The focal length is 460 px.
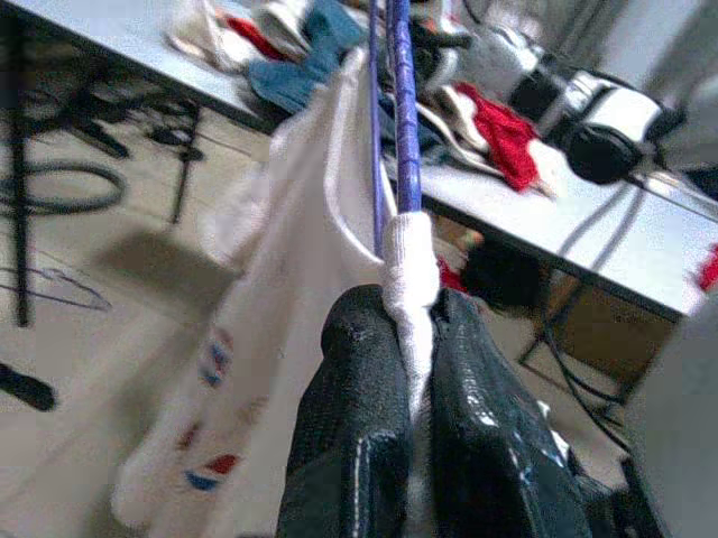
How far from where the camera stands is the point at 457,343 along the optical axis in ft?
0.230

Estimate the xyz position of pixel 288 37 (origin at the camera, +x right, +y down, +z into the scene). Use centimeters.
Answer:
(-11.7, -36.3, 70.9)

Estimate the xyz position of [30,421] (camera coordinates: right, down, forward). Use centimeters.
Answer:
(-64.6, 29.7, 87.7)

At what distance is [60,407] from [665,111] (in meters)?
1.090

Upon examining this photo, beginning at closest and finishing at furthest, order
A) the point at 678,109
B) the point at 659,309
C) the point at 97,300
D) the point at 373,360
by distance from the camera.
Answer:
the point at 373,360 → the point at 678,109 → the point at 659,309 → the point at 97,300

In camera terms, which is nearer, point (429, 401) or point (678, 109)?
point (429, 401)

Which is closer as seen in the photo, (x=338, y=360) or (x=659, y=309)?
(x=338, y=360)

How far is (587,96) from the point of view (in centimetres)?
38.1

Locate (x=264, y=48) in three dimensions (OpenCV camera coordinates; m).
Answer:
(-0.163, -0.360, 0.739)

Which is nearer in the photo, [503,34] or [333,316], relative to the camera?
[333,316]

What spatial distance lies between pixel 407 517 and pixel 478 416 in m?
0.019

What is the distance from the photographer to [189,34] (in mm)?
707

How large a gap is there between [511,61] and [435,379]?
1.320ft

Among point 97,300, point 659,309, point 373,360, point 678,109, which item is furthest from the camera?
point 97,300

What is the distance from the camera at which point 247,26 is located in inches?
28.90

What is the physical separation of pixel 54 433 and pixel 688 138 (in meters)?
1.082

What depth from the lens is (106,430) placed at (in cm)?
90.9

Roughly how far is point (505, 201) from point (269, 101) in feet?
1.238

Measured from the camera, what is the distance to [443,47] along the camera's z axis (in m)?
0.390

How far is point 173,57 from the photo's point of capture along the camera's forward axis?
66.8 centimetres

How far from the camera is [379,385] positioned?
64 mm

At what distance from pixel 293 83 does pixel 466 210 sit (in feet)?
0.980

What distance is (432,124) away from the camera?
70.8cm
